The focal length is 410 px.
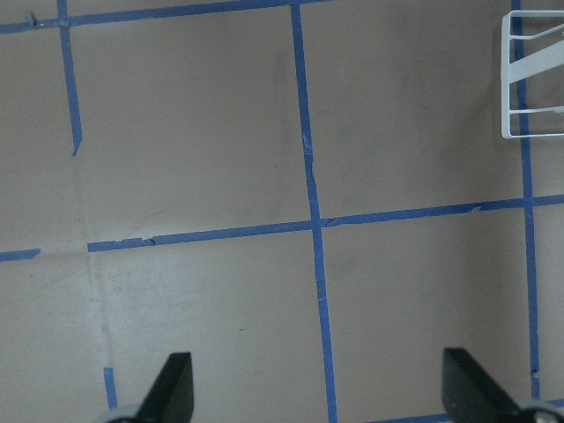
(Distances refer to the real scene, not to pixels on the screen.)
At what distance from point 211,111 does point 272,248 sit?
16.2cm

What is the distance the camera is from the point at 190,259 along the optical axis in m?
0.450

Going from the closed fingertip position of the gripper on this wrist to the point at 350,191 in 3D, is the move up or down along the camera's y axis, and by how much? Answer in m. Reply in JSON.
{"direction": "up", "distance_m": 0.079}

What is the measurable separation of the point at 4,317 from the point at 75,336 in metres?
0.080

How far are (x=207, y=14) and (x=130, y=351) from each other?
1.228 feet

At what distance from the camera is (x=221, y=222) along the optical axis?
1.468 feet

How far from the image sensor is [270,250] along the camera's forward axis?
451mm

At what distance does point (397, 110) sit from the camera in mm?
442

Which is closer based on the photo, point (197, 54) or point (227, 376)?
point (197, 54)

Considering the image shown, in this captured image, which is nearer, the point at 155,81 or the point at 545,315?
the point at 155,81

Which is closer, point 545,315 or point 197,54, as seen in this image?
point 197,54

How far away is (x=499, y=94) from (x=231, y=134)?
29.3 cm

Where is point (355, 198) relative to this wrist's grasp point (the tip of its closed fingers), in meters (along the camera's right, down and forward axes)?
(0.067, -0.072, 0.289)

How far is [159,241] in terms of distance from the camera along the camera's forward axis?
0.447 meters

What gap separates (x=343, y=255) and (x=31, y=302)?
0.347 metres

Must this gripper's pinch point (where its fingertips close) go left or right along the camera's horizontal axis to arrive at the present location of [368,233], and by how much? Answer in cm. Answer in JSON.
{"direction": "right", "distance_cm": 8.2}

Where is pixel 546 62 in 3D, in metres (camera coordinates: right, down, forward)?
(0.239, -0.136, 0.370)

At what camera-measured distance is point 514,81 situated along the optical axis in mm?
423

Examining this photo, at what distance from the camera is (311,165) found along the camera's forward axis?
445 mm

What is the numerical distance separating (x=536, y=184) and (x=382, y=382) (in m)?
0.280

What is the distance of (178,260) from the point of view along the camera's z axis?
45.0cm

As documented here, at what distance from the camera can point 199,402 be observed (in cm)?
46.4

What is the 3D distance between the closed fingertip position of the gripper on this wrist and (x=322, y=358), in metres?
0.324

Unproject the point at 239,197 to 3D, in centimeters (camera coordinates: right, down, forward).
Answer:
(-4.8, -1.5, 44.6)

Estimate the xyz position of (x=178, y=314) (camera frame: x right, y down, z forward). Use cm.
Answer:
(-11.7, 11.4, 45.5)
